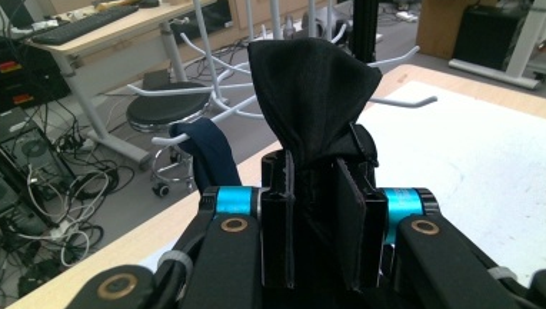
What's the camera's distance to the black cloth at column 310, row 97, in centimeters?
8.4

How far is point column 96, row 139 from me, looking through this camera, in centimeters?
172.8

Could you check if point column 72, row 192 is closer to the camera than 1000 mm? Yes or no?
No

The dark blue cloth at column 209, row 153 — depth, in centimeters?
17.7

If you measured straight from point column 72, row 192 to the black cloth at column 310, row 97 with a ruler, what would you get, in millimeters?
1662

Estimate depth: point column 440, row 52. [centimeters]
208.3

